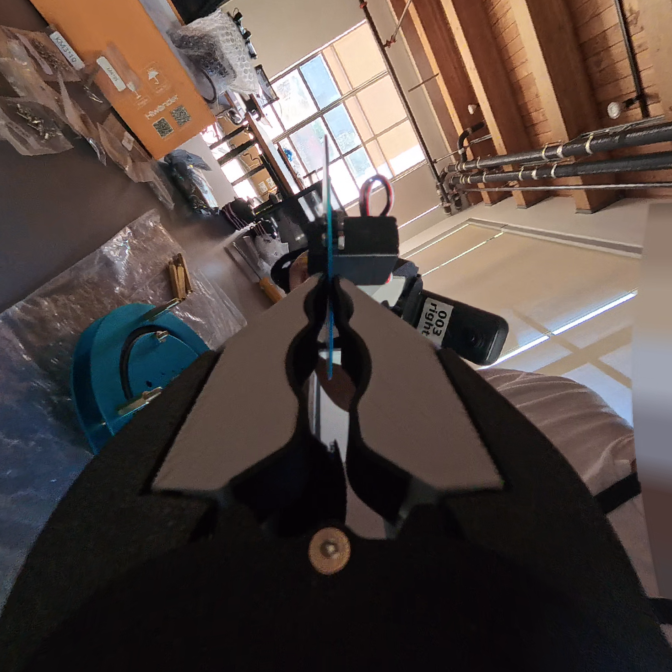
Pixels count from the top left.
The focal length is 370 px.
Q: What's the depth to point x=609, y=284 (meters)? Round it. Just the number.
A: 2.59
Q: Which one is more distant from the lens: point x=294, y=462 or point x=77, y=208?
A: point x=77, y=208
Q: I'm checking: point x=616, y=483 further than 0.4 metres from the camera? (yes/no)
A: No.
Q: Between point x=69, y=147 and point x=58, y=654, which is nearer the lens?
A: point x=58, y=654
